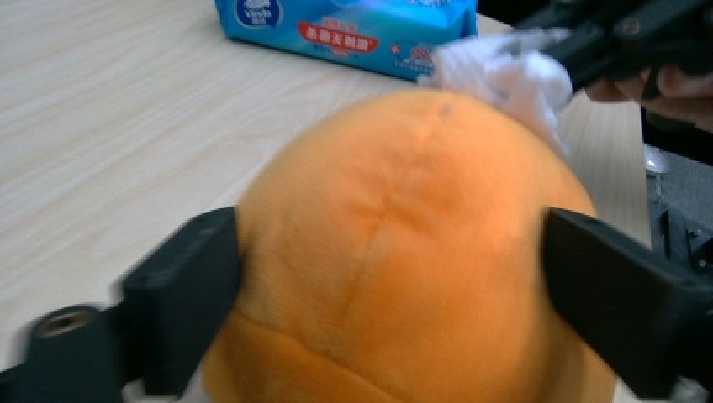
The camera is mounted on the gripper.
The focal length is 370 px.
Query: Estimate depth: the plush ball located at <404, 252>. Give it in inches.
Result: The camera is 3.2 in from the plush ball located at <404, 252>.
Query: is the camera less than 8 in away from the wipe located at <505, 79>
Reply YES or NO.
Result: YES
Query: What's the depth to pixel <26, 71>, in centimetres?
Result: The camera is 23.0 cm from pixel <26, 71>.
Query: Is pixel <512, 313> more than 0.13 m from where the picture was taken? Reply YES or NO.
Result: NO
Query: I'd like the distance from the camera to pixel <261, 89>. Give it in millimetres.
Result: Close to 255 mm.
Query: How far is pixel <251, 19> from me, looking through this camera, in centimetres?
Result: It's 27.0 cm away.
